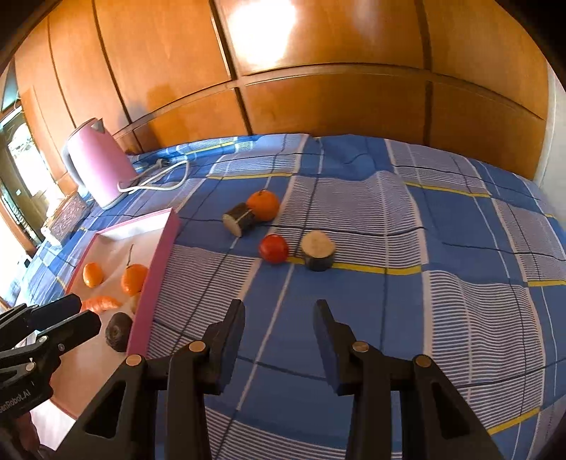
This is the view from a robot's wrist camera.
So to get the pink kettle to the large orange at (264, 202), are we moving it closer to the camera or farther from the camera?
closer

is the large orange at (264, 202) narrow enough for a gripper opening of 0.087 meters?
Yep.

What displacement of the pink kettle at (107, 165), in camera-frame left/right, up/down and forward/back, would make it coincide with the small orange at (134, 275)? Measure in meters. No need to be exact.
right 0.27, down 0.23 and back 0.19

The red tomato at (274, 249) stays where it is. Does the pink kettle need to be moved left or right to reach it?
right

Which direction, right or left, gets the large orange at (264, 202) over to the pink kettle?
left

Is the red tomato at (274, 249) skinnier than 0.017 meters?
Nope.

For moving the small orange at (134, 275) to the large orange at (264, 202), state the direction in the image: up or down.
up

